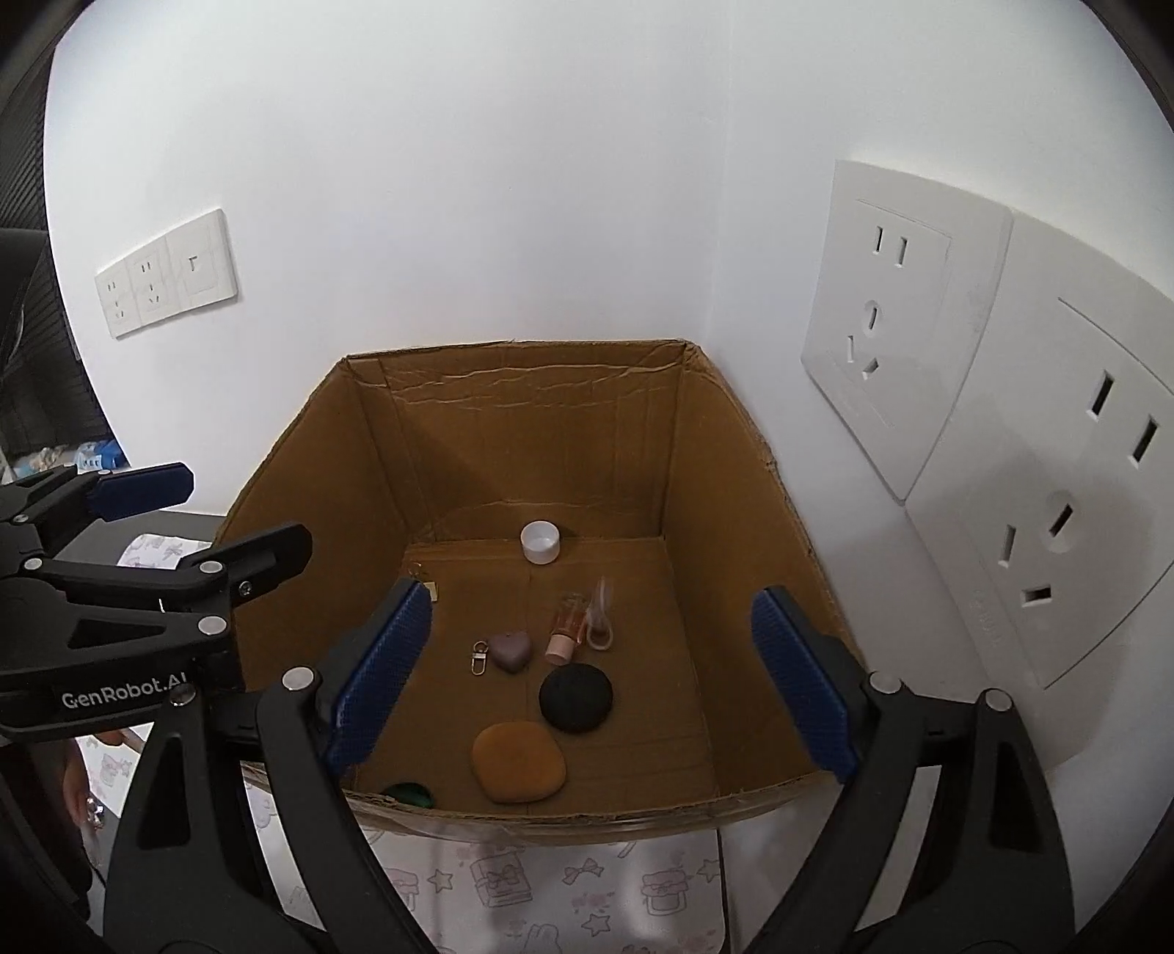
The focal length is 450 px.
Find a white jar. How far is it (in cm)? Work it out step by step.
Position in the image: (541, 541)
Edges: (540, 520), (540, 565)
Span in the image = 565 - 520 = 45 px
Actual span ≈ 4.2 cm
Depth = focal length × actual span / span in the image = 450 × 4.2 / 45 = 42.0 cm
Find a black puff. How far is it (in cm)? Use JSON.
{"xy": [577, 698], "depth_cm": 30.4}
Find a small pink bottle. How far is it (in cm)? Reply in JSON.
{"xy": [569, 624], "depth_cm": 36.0}
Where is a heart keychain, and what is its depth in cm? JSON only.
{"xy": [512, 650], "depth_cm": 33.4}
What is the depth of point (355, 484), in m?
0.329
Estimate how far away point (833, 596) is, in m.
0.152
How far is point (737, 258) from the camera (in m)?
0.250
